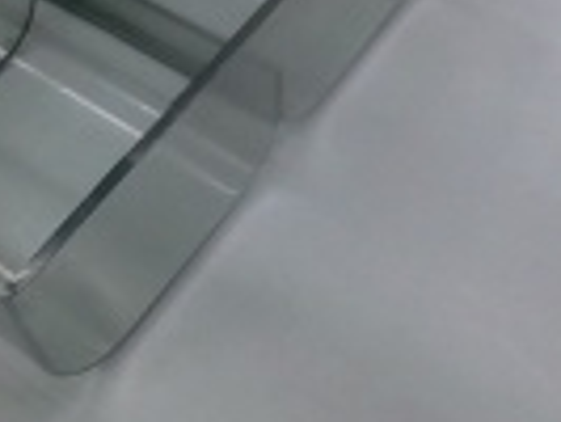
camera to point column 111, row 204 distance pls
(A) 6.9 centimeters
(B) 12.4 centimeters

(B)

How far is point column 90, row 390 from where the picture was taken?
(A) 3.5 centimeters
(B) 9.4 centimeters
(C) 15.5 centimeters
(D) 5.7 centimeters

(C)

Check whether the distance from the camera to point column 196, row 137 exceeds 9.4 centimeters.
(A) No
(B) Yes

(B)

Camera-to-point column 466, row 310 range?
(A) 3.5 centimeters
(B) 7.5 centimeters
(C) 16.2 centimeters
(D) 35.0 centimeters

(C)

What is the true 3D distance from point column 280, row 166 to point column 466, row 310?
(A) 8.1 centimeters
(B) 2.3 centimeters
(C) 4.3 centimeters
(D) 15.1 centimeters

(C)

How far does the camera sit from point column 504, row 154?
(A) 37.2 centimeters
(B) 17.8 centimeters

(B)

